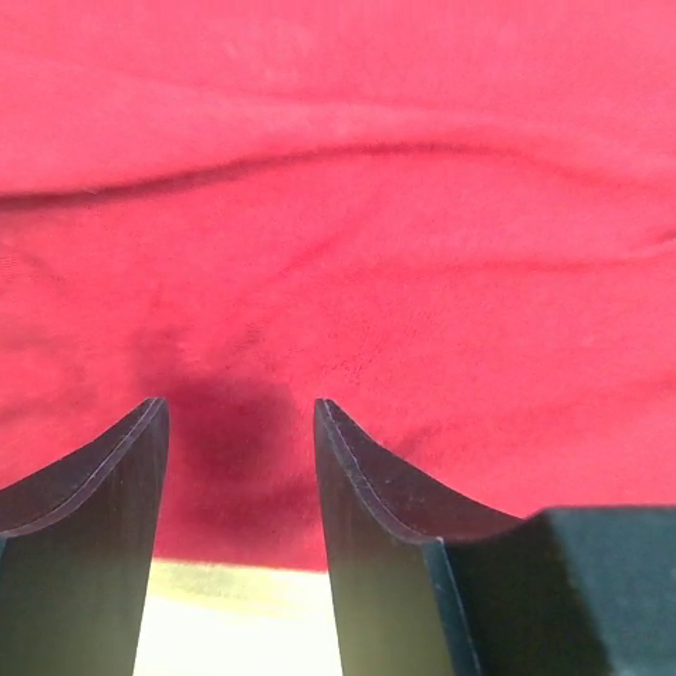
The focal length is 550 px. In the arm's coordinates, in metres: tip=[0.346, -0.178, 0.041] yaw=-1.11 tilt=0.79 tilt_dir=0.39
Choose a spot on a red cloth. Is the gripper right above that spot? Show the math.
Red cloth: pixel (423, 214)
Going straight down, the gripper lands at: (237, 396)
Error right in the image ~ 0.058 m
Error up in the image ~ 0.057 m
Image right, in the arm's axes = (cos(yaw), sin(yaw)) = (cos(-1.11), sin(-1.11)) = (0.445, -0.896)
Image up, in the arm's axes = (-sin(yaw), cos(yaw)) = (0.896, 0.445)
Move = error right * image right + error up * image up = 0.058 * (0.445, -0.896) + 0.057 * (0.896, 0.445) = (0.077, -0.027) m
Target = tip + move = (0.346, -0.178) + (0.077, -0.027) = (0.423, -0.205) m
Distance to move = sqrt(0.077**2 + (-0.027)**2) = 0.082 m
Lined up (within 0.02 m)? 0.082 >= 0.02, so no
